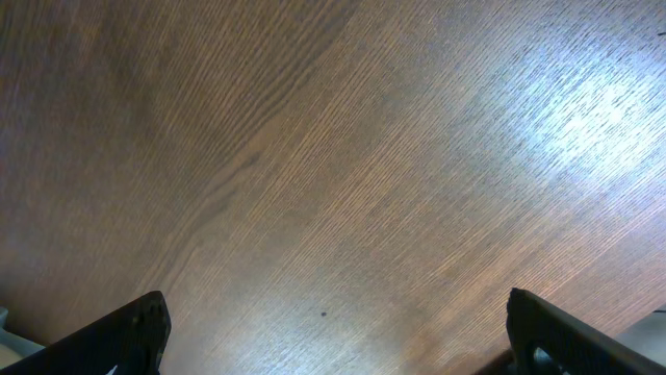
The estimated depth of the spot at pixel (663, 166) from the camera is 25.5cm.
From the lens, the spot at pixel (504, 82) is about 23.4cm away.
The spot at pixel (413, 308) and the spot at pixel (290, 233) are 13.9cm apart.
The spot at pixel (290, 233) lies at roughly 29.1cm from the camera.
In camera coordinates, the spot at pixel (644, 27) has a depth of 21.7cm.
